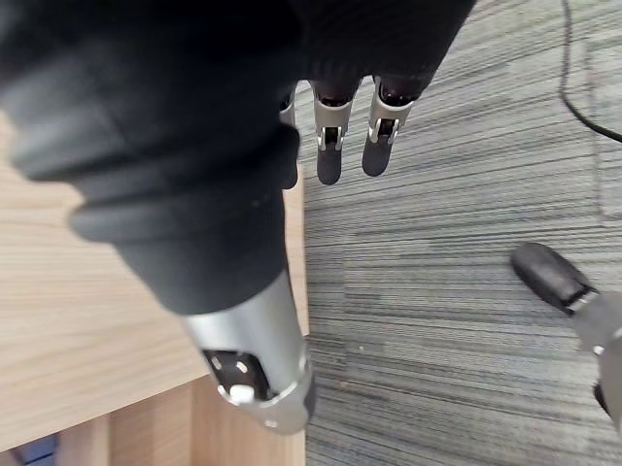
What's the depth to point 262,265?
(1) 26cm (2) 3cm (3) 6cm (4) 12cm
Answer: (3)
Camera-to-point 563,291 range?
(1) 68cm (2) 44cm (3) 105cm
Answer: (2)
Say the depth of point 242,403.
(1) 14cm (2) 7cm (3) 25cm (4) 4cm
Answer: (2)
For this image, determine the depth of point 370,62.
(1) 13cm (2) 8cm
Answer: (2)
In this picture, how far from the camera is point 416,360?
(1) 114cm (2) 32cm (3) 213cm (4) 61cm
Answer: (4)
